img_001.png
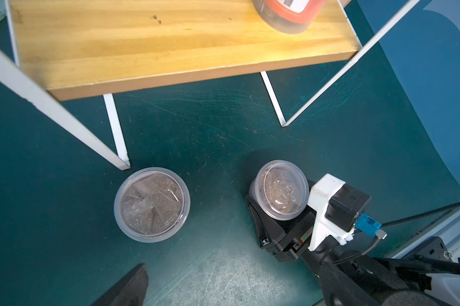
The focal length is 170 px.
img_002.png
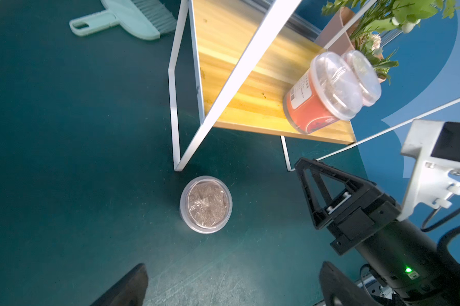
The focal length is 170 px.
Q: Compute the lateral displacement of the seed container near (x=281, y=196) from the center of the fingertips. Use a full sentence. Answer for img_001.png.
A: Laterally, the seed container near (x=281, y=196) lies away from the gripper tips by 65 mm right.
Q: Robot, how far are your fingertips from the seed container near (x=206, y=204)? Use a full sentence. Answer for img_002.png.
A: Distance from the claw tips to the seed container near (x=206, y=204) is estimated at 157 mm.
